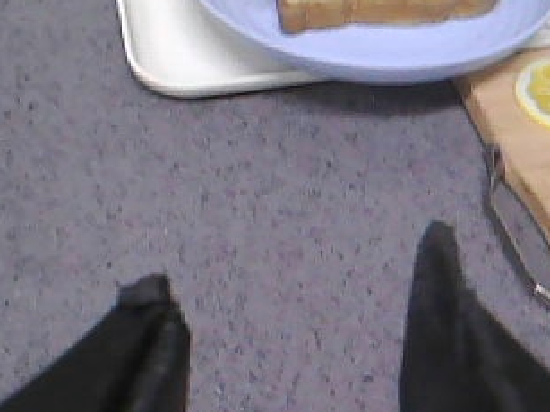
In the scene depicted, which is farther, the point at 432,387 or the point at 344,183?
the point at 344,183

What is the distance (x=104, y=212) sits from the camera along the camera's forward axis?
429 millimetres

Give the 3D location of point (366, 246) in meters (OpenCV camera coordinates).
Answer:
(0.044, 0.019, 0.423)

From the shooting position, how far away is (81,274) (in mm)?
408

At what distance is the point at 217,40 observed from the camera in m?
0.501

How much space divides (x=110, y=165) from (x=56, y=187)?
0.092ft

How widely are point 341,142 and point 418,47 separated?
0.077 metres

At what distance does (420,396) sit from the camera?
121 millimetres

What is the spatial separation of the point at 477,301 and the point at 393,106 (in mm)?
379

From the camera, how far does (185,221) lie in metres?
0.428

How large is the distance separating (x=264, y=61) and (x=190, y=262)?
137 mm

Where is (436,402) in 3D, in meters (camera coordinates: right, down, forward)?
(0.020, 0.025, 0.113)

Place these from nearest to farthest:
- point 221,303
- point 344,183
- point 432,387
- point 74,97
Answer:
point 432,387
point 221,303
point 344,183
point 74,97

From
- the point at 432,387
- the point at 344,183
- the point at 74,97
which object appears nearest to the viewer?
the point at 432,387

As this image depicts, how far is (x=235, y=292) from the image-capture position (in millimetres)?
405

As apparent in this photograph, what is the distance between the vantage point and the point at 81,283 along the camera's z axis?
1.327ft

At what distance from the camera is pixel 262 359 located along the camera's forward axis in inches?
15.17

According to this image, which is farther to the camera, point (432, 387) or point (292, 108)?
point (292, 108)

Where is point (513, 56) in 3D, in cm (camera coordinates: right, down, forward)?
(13.4, -8.4, 48.5)

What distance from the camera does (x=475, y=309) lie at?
0.107 metres

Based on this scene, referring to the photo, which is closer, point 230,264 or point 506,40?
point 230,264

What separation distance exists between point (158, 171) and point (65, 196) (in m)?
0.047

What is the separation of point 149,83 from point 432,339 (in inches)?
14.62
